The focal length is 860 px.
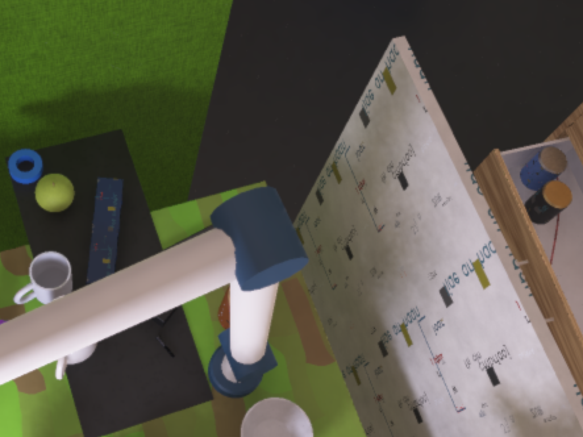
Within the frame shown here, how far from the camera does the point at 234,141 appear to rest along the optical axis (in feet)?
8.16

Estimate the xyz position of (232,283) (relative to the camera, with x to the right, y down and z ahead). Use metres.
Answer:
(-0.063, 0.069, 0.906)

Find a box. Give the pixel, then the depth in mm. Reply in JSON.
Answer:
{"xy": [104, 229], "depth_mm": 1437}

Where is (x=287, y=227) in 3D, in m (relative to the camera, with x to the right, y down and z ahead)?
(-0.004, 0.008, 0.776)

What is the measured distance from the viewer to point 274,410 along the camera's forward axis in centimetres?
140.3

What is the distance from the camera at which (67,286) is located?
1.37m

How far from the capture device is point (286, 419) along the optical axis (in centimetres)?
140.7

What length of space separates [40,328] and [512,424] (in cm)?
74.9

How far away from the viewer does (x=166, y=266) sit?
770mm

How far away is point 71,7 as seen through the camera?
53.29 inches

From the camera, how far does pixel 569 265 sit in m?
2.18

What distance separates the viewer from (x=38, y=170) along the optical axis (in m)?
1.47
